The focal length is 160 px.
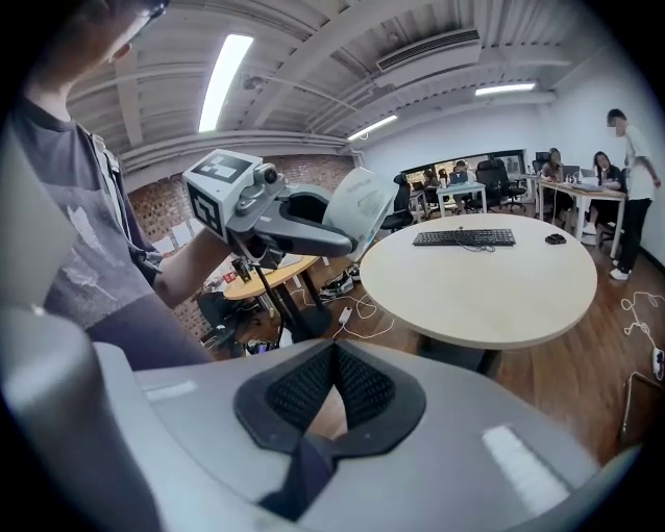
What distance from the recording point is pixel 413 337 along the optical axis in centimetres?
102.7

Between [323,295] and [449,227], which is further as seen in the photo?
[323,295]

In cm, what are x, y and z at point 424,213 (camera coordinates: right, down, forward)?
(235.6, -132.8, 357.4)

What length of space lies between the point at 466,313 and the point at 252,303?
252.6cm

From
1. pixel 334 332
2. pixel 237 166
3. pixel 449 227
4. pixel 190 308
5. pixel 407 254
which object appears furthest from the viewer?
pixel 190 308

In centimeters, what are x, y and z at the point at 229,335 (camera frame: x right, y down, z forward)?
(-89.8, 61.4, 118.1)

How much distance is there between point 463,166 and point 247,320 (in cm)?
489.2

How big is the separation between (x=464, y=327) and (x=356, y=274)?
1.82 m

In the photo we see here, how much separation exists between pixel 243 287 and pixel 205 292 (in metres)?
1.09

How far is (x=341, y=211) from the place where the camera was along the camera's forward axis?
0.481 ft

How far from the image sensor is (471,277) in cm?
37.1

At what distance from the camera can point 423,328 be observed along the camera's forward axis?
1.009 feet

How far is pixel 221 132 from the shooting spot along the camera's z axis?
147.1cm

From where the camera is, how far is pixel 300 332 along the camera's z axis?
1.34 meters

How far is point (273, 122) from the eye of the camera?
2.06m

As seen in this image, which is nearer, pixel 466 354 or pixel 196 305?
pixel 466 354

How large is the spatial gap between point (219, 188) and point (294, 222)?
0.08 meters

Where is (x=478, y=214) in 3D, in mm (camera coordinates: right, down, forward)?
(920, -318, 749)

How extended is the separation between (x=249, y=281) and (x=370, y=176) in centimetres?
117.7

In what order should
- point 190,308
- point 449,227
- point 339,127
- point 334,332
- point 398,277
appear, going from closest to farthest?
1. point 398,277
2. point 449,227
3. point 334,332
4. point 190,308
5. point 339,127

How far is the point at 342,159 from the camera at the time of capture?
396.4cm

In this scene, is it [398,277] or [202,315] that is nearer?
[398,277]

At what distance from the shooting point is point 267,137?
2040 millimetres
